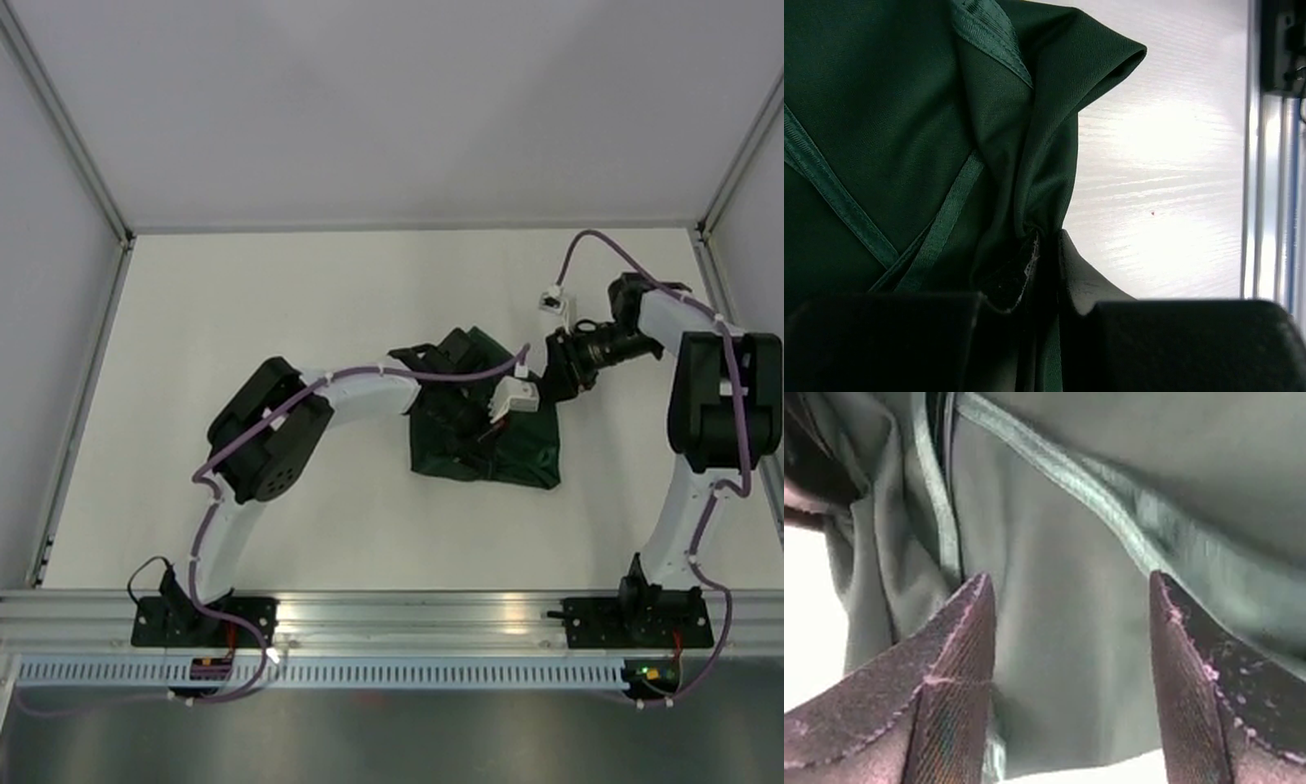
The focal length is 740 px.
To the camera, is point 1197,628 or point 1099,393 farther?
point 1099,393

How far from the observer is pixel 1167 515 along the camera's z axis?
0.19m

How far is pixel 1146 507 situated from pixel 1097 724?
0.217ft

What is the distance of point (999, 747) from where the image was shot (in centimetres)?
23.8

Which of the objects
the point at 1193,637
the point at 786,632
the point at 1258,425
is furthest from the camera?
the point at 786,632

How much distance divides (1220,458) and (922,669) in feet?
0.34

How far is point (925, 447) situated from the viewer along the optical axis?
0.23 m

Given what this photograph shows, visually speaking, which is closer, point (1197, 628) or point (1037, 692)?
point (1197, 628)

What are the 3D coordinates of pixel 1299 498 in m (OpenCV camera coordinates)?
(0.058, -0.020, 0.164)

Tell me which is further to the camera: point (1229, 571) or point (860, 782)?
point (1229, 571)

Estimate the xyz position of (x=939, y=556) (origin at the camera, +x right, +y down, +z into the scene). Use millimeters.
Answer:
(-35, -11, 247)

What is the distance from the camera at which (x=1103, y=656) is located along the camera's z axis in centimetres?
21.0

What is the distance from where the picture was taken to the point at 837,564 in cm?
26.0

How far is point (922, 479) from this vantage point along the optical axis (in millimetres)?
242

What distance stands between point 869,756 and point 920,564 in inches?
7.16

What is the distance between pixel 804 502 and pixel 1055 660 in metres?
0.09

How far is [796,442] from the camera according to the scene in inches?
8.51

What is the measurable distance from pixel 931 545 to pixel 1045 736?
7.2 centimetres

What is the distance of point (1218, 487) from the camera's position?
177mm

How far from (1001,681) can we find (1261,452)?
10.9cm

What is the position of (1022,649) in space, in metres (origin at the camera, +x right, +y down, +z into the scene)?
(-0.007, 0.018, 0.226)

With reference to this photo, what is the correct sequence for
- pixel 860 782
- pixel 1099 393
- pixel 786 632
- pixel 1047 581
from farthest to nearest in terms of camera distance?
pixel 786 632
pixel 1047 581
pixel 1099 393
pixel 860 782

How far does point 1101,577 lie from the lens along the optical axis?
0.20 metres
